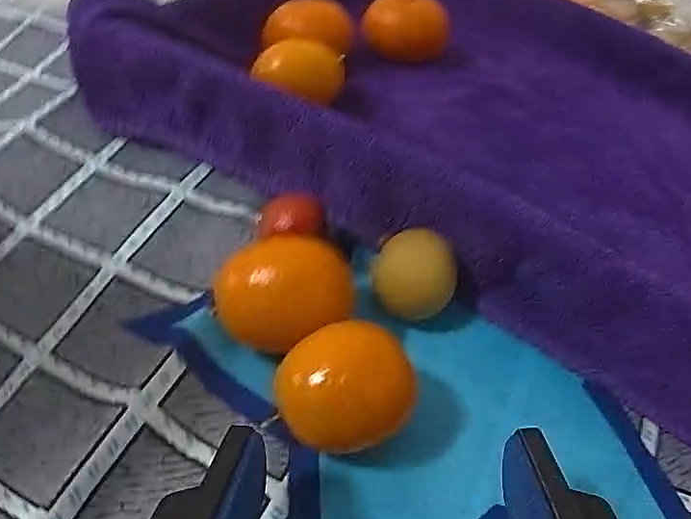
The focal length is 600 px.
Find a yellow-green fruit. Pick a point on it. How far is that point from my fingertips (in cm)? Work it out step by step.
Where the fingertips would meet: at (388, 454), depth ≈ 12.9 cm
Yellow-green fruit: at (415, 272), depth ≈ 16.1 cm
Ahead = object depth - fingertip depth = 16.1 - 12.9 = 3.2 cm
Right of the fingertips ≈ 0.7 cm
Down from the fingertips ≈ -4.1 cm
Distance = √(ahead² + right² + down²) = √(3.2² + 0.7² + (-4.1)²) = 5.2 cm
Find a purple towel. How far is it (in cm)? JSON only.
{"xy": [565, 173], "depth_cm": 22.8}
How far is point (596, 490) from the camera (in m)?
0.143
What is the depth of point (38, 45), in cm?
25.3
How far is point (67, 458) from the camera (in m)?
0.125
